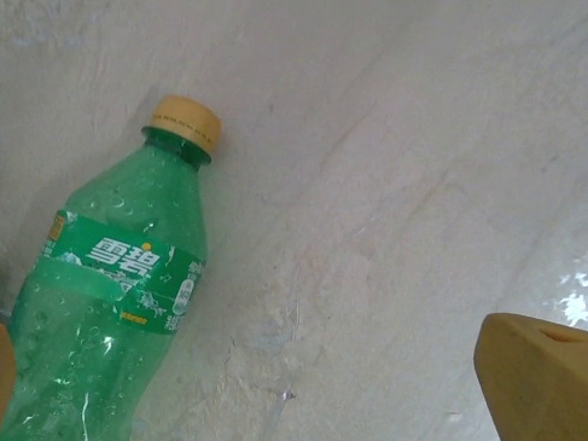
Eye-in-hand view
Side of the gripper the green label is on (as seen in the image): left
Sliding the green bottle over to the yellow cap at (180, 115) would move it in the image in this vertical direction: up.
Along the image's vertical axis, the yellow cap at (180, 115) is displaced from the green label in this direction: up.
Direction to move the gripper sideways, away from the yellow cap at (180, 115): right.
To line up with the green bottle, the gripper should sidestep left.
